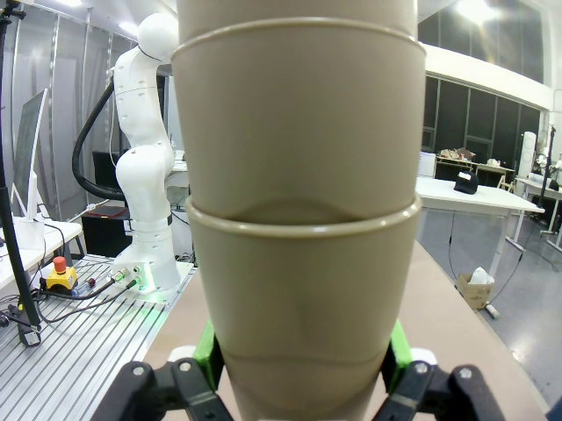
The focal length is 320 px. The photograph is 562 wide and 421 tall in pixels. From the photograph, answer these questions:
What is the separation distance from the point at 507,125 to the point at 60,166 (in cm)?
851.0

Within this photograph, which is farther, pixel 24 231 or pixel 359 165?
pixel 24 231

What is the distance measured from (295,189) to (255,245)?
0.055 ft

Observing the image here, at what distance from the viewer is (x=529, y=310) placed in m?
2.094

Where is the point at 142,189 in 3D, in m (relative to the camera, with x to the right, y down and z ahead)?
(-0.330, -0.082, 0.694)

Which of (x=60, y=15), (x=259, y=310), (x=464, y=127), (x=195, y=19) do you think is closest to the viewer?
(x=195, y=19)

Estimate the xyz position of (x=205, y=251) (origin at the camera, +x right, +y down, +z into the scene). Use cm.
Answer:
(-2.1, 0.8, 8.7)

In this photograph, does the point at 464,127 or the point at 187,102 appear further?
the point at 464,127

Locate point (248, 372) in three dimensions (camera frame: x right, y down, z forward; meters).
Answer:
(-0.012, 0.053, 0.102)

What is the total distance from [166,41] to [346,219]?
0.722m

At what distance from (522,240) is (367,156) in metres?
5.320

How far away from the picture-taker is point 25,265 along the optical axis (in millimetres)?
667

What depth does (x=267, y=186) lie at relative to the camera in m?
0.071

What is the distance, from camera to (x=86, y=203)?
4.067 m

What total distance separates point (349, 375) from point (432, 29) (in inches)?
272.86

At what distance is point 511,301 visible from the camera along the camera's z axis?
7.442 ft

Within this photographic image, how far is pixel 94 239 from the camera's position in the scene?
2121mm

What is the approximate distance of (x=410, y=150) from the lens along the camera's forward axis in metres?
0.075

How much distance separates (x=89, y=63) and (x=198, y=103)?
4.802 m

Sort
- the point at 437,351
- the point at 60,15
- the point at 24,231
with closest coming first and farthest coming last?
the point at 437,351 → the point at 24,231 → the point at 60,15

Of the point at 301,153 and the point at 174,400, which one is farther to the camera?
the point at 174,400

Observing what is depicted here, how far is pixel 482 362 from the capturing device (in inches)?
16.22

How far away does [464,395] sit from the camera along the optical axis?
7.5 centimetres
